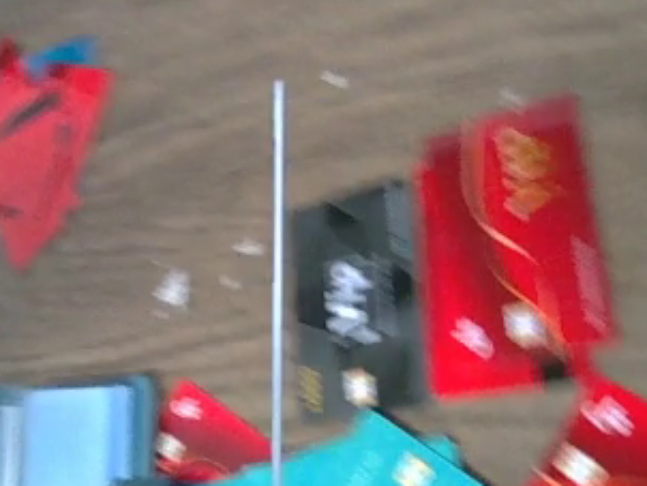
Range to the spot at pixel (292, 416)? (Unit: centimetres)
Roughly 31.1 cm.
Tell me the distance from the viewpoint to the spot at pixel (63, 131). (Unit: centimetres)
Its depth is about 42.1 cm.
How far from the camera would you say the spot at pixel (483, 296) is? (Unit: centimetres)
28.4 cm or so.
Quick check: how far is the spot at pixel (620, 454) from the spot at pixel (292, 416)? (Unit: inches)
About 4.6 in apart.
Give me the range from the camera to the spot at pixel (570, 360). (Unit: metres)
About 0.263 m from the camera.
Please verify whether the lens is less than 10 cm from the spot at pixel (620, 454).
No.
